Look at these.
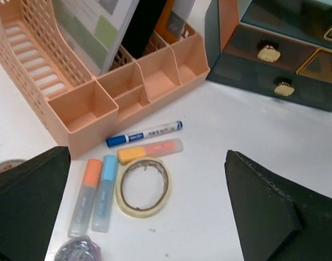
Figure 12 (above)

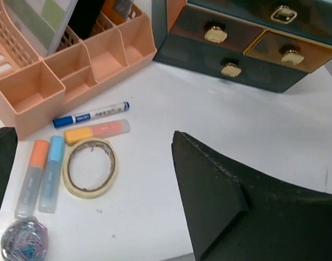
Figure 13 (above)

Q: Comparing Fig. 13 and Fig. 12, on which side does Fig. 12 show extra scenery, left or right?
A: left
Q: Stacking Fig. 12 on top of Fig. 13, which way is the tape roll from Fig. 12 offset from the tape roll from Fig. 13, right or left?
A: right
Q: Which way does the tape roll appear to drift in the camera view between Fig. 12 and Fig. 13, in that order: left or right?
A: left
